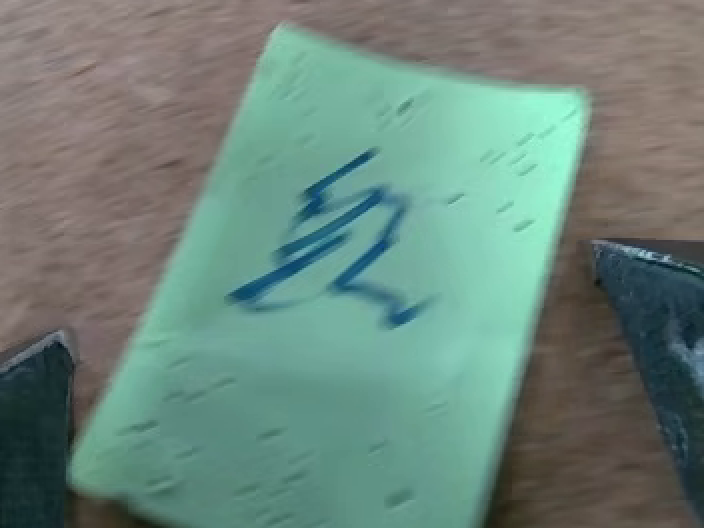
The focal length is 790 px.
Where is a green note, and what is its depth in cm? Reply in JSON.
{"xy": [307, 407], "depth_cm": 10.7}
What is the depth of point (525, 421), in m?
0.102
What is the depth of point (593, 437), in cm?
10.0
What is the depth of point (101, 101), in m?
0.134
